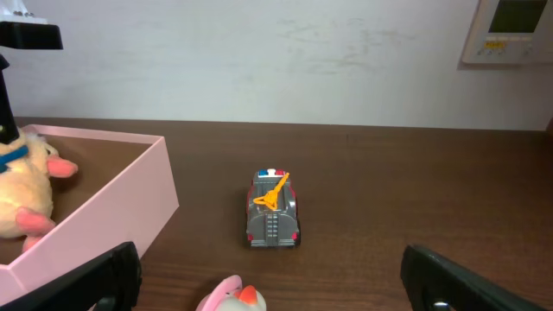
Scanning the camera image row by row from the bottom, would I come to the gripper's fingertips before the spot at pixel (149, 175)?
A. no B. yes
B
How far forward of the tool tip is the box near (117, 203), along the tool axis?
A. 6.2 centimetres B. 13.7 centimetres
B
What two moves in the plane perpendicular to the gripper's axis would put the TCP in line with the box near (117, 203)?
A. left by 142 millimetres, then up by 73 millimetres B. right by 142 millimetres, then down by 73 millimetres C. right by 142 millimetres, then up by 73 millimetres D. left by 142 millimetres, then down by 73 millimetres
D
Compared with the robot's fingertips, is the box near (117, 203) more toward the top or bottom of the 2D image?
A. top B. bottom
A
